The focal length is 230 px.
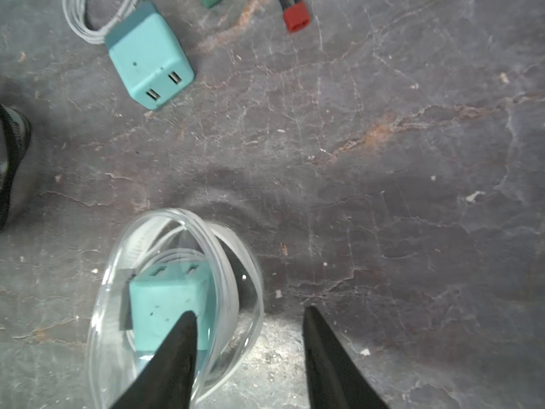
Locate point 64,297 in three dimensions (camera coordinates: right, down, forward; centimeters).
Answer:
(-15.6, 6.5, 15.7)

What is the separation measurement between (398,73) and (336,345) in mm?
137

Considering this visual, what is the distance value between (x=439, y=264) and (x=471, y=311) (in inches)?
0.96

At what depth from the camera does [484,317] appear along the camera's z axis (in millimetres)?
128

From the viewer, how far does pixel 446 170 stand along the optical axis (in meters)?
0.133

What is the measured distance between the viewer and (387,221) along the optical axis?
13.5 centimetres

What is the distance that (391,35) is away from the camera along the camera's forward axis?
140 millimetres

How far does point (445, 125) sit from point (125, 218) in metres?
0.206

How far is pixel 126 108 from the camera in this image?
15.8 centimetres

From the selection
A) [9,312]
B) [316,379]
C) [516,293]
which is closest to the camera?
[316,379]

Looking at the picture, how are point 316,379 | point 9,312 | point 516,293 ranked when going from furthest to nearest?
1. point 9,312
2. point 516,293
3. point 316,379

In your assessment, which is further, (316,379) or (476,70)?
(476,70)

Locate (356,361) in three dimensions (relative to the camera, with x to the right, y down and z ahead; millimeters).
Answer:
(45, 80, 133)

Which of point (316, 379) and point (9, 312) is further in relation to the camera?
point (9, 312)

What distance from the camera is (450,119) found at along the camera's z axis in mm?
134

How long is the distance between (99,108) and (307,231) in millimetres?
177

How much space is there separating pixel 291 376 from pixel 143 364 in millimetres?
81

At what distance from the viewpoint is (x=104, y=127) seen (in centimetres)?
16.0

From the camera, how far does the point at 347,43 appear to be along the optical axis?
142 millimetres

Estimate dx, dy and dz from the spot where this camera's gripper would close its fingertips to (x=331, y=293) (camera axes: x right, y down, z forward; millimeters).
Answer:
(43, -1, 40)

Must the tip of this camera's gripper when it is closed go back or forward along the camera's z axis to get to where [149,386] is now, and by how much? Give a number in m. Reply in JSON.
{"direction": "back", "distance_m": 0.034}

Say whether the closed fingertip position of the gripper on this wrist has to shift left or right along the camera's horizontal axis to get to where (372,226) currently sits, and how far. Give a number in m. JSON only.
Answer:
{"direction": "right", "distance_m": 0.065}

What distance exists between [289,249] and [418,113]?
0.101 metres

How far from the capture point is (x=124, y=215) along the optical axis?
15.4cm

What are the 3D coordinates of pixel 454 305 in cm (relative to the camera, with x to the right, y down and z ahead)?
(9.2, 4.8, 13.0)

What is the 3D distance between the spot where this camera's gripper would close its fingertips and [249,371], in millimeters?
63
